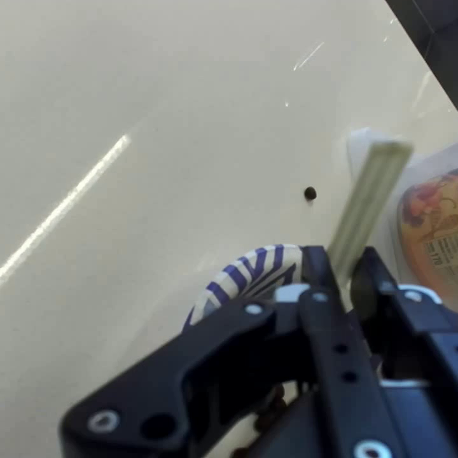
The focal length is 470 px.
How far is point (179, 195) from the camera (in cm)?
22.3
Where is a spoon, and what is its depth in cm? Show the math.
Position in the image: (368, 206)
Opposite edges: (346, 201), (378, 217)
Size in the image = sqrt((378 - 346)^2 + (217 - 201)^2) = 36 px
Actual size: about 1.1 cm
Depth = focal length * actual size / size in the image = 470 * 1.1 / 36 = 14.4 cm
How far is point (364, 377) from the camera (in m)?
0.089
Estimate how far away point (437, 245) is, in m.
0.293
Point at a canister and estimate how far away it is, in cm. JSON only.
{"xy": [455, 229], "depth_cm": 28.4}
